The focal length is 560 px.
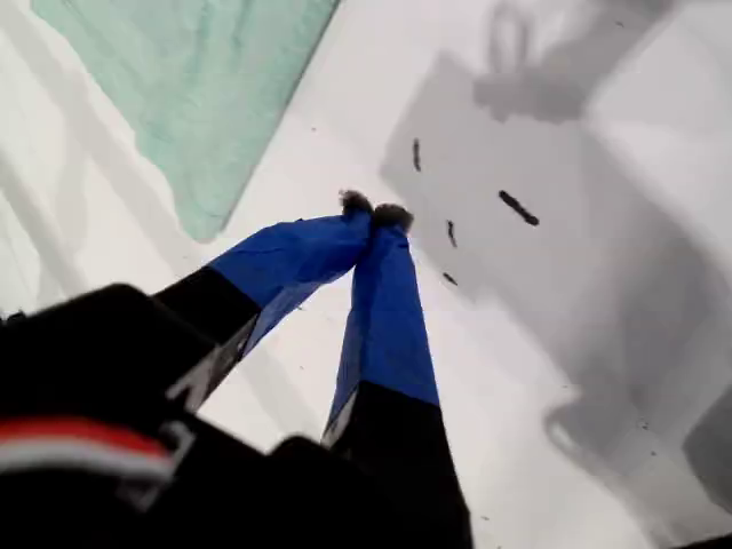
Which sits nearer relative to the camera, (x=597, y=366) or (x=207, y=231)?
(x=597, y=366)

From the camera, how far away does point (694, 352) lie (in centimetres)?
15.9

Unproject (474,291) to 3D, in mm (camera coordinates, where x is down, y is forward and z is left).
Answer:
(6, 204, -41)

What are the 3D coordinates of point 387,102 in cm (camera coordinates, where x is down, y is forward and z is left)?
(-6.3, 20.6, -0.9)

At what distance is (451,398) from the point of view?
0.226m

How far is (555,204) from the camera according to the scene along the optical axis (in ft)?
0.573

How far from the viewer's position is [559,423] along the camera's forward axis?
0.195m

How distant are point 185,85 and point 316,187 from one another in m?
0.097

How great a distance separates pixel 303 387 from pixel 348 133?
0.449 ft

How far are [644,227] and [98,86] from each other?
32.6cm

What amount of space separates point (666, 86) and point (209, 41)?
0.641 feet

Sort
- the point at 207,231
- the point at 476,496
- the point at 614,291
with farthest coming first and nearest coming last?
the point at 207,231 > the point at 476,496 > the point at 614,291

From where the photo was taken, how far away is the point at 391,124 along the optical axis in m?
0.207

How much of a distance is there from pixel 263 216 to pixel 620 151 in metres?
0.168

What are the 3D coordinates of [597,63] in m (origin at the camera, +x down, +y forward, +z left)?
(-0.058, 0.156, -0.065)

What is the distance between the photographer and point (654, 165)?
15.4 cm

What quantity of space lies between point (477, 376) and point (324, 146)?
4.40 inches

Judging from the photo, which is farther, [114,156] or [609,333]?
[114,156]

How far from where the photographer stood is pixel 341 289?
9.89 inches

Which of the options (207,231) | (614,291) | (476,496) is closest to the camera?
(614,291)

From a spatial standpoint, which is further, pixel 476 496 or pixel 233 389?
pixel 233 389

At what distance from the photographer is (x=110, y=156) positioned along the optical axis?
372mm

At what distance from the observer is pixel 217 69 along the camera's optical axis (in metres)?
0.260
